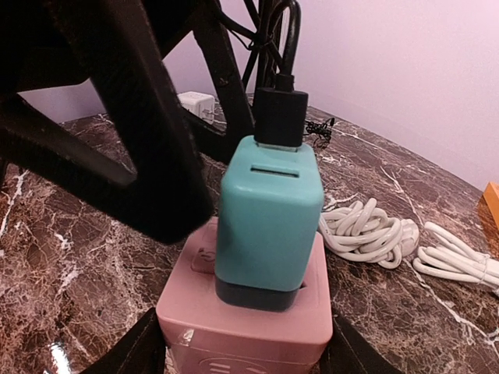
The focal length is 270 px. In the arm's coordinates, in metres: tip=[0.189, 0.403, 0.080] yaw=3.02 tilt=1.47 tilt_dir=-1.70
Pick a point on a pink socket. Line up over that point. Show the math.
Pink socket: pixel (234, 323)
Spot straight below the gripper: (243, 323)
Offset right in the image ≈ -0.005 m
Offset up in the image ≈ -0.011 m
Image right, in the arm's axes = (cos(yaw), sin(yaw)) = (cos(3.02), sin(3.02)) = (-0.993, 0.121)
Image up, in the arm's axes = (-sin(yaw), cos(yaw)) = (-0.121, -0.993)
Move = offset right × image right + offset up × image up = -0.005 × (-0.993, 0.121) + (-0.011) × (-0.121, -0.993) = (0.006, 0.010) m
Target = tip + move = (0.189, 0.403) + (0.006, 0.010) = (0.195, 0.413) m
Distance to move = √(0.006² + 0.010²) = 0.012 m
Lined up to begin with (within 0.02 m)? 0.012 < 0.02, so yes
